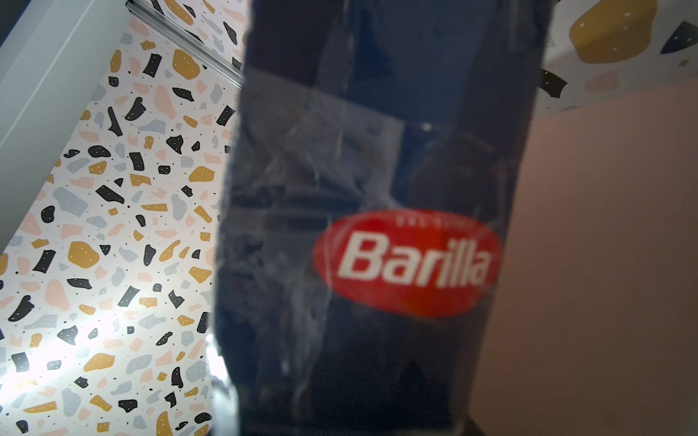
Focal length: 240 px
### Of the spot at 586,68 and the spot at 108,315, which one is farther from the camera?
spot at 108,315

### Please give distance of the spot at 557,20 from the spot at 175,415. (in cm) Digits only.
103.2

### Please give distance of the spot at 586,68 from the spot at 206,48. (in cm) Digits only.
71.2

